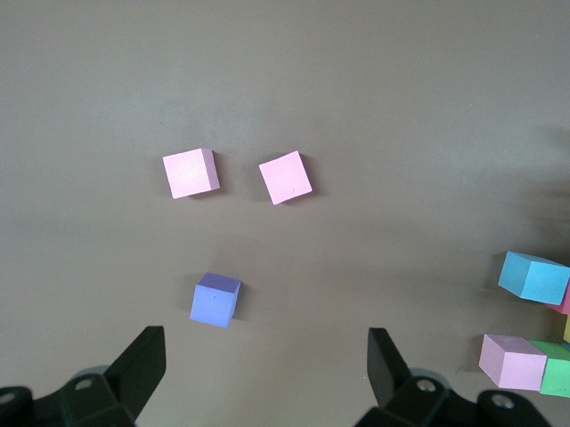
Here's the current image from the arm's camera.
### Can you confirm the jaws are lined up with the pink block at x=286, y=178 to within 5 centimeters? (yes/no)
No

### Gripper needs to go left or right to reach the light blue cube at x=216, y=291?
Left

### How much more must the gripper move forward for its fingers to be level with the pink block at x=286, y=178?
35 centimeters

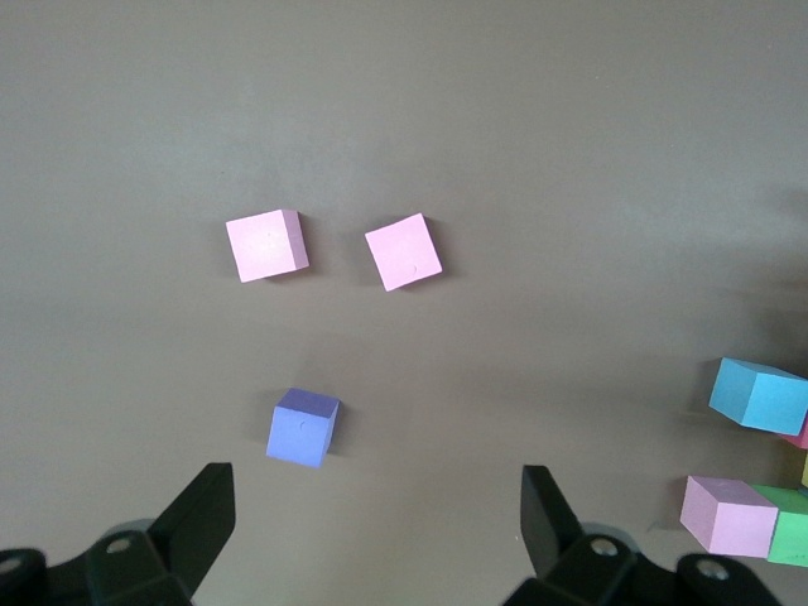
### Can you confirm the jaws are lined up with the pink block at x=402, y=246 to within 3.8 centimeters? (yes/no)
No

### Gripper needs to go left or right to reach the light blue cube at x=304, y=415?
Left

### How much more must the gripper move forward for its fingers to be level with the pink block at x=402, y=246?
34 centimeters

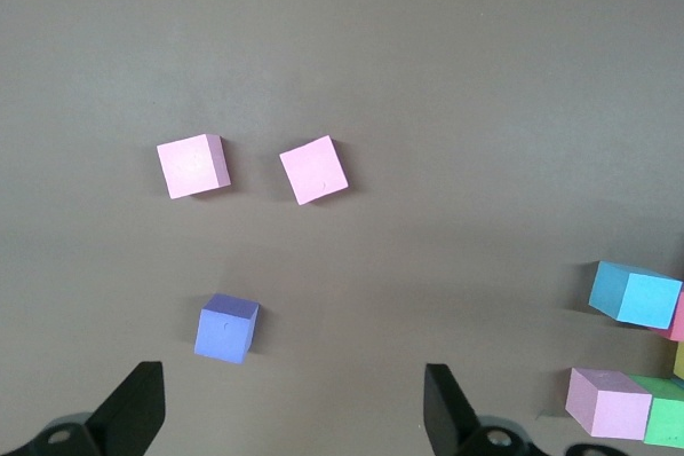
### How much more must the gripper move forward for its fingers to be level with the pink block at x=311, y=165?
35 centimeters

